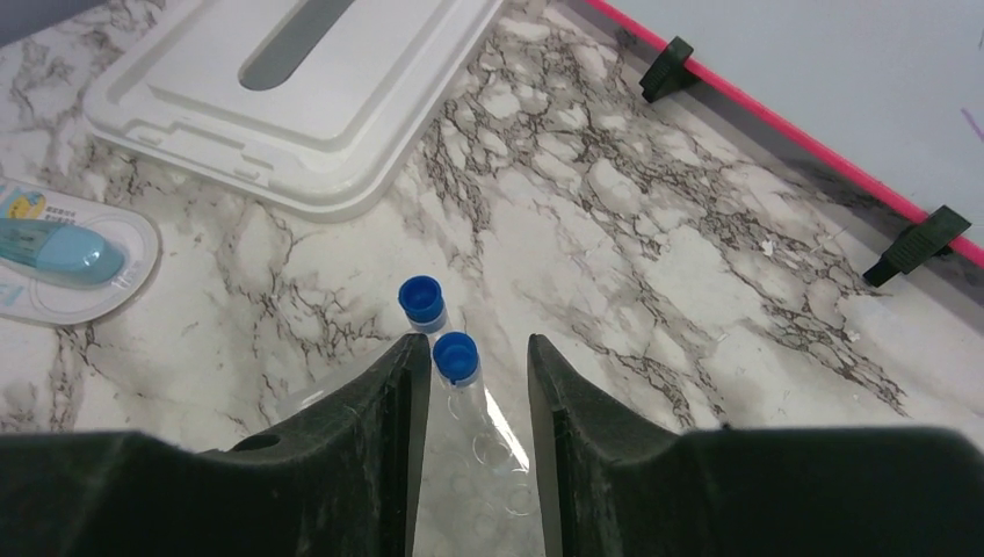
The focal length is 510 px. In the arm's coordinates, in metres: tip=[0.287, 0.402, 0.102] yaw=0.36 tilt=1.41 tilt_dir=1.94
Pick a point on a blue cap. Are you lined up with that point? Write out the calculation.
Blue cap: pixel (456, 351)
Spot straight below the gripper: (477, 345)
Gap right in the picture ≈ -0.006 m
Gap up in the picture ≈ -0.002 m
Picture right, in the arm's axes = (cos(yaw), sin(yaw)) = (cos(0.36), sin(0.36)) = (0.936, 0.352)
Picture up, in the arm's axes = (-sin(yaw), cos(yaw)) = (-0.352, 0.936)
Move = gap right × picture right + gap up × picture up = -0.006 × (0.936, 0.352) + (-0.002) × (-0.352, 0.936) = (-0.005, -0.004) m
Goal = tip + move = (0.287, 0.402) + (-0.005, -0.004) = (0.282, 0.398) m
Length of the move = √((-0.005)² + (-0.004)²) = 0.006 m
Lined up (within 0.02 m)? 0.006 < 0.02, so yes
